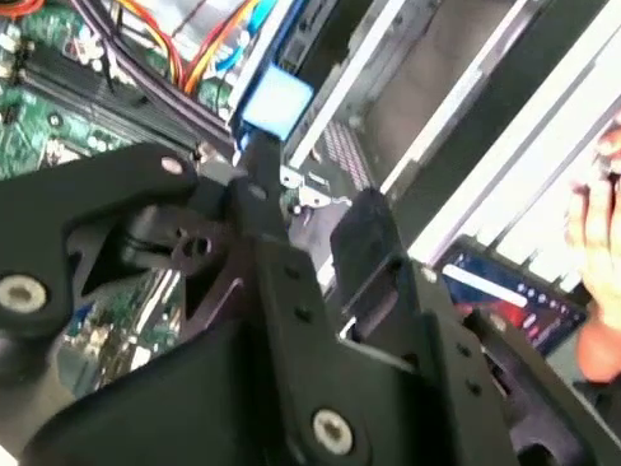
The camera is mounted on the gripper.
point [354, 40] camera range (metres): 0.209
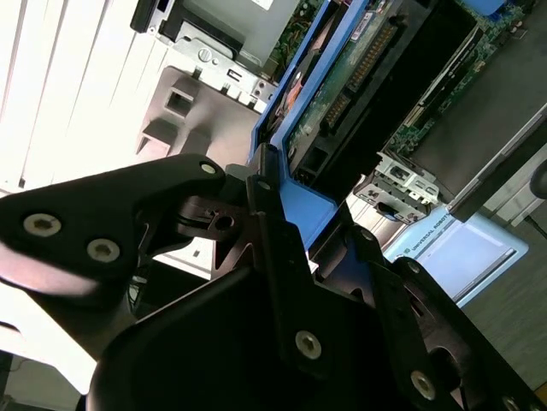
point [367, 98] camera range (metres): 0.123
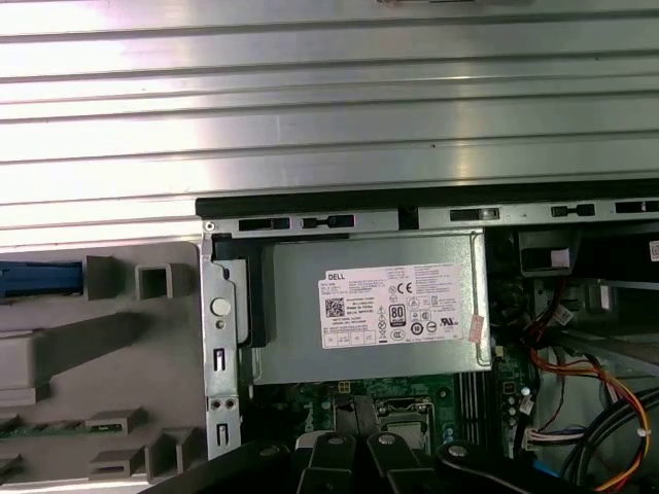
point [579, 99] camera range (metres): 0.393
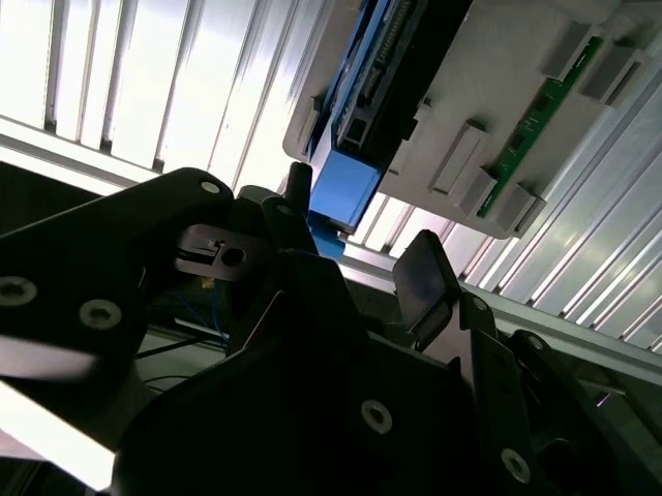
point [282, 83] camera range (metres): 0.288
